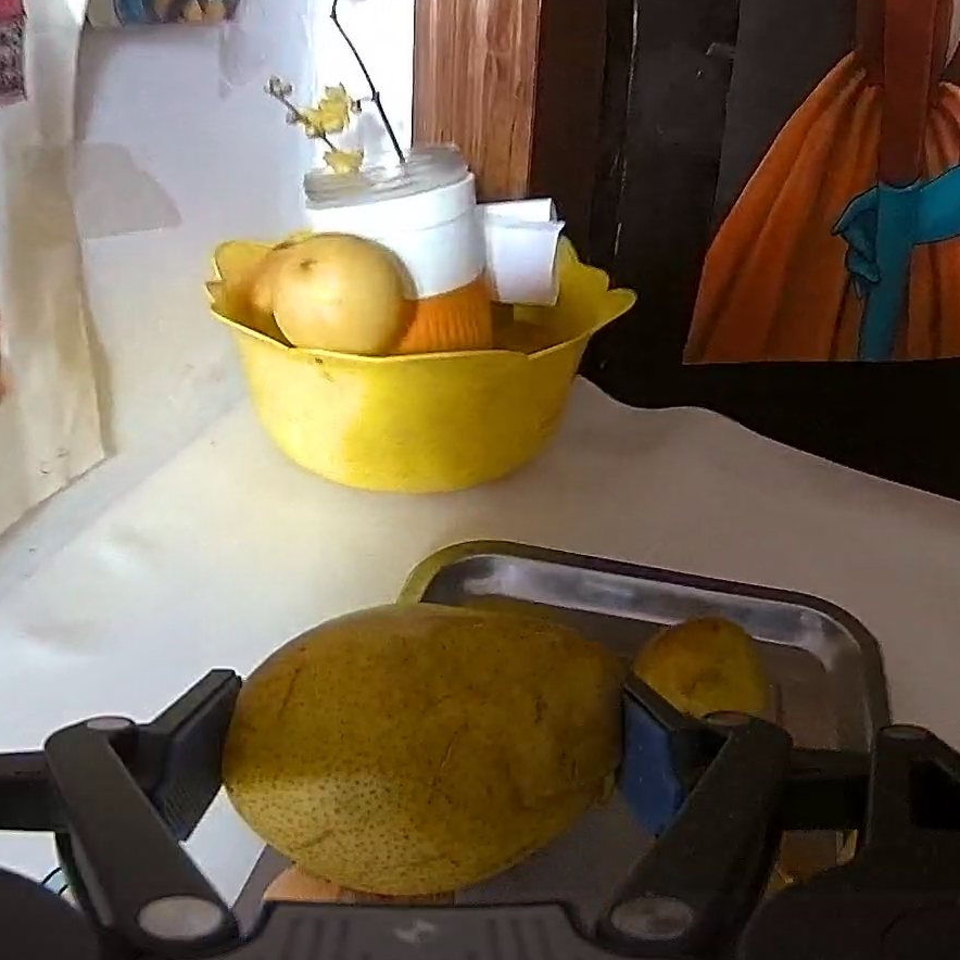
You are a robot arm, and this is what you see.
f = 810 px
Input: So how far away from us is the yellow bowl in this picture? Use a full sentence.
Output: The yellow bowl lies at roughly 355 millimetres from the camera.
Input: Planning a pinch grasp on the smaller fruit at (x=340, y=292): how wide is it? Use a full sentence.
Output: The smaller fruit at (x=340, y=292) measures 57 millimetres across.
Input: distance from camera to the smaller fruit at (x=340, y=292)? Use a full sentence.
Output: The z-distance from the camera to the smaller fruit at (x=340, y=292) is 309 millimetres.
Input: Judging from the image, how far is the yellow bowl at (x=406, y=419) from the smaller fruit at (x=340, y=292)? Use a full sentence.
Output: The estimated distance from the smaller fruit at (x=340, y=292) to the yellow bowl at (x=406, y=419) is 70 millimetres.
